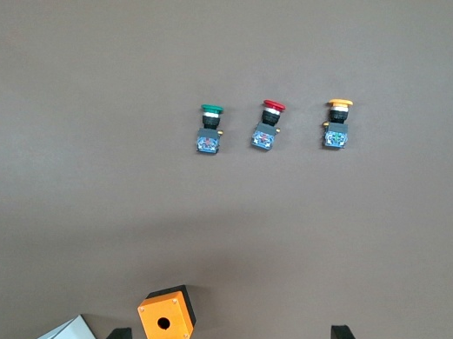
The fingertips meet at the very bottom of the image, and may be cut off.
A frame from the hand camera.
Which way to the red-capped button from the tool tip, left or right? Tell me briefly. Right, I think.
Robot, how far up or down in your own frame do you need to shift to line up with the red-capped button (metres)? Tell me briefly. That's 0.186 m up, gripper frame.
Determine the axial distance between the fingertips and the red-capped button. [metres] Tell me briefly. Roughly 0.404 m.
